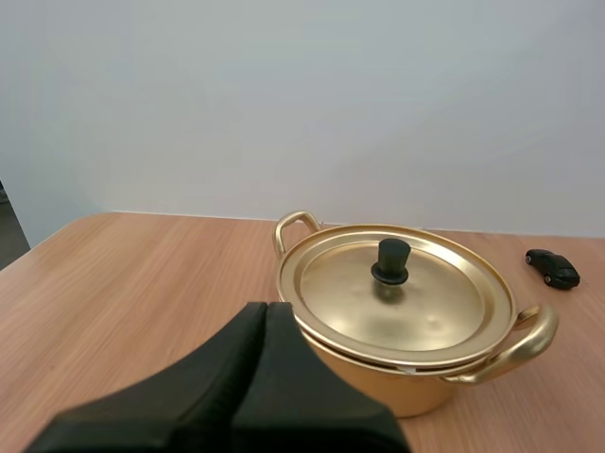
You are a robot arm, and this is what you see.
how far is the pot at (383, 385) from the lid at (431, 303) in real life Around 0.062 m.
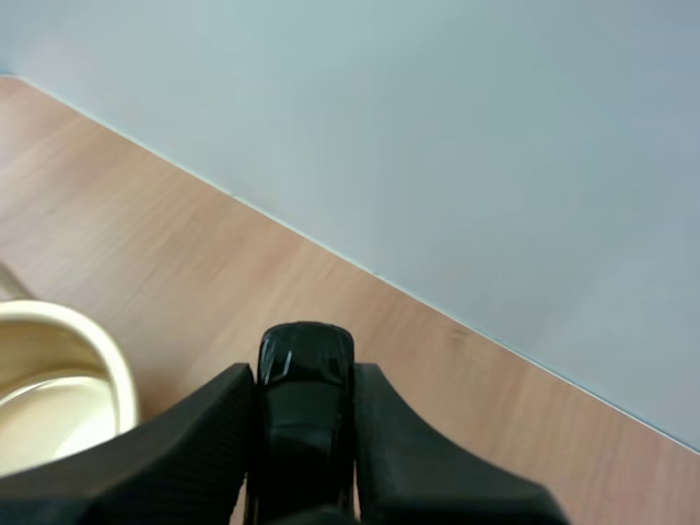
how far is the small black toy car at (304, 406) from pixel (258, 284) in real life Around 0.214 m.
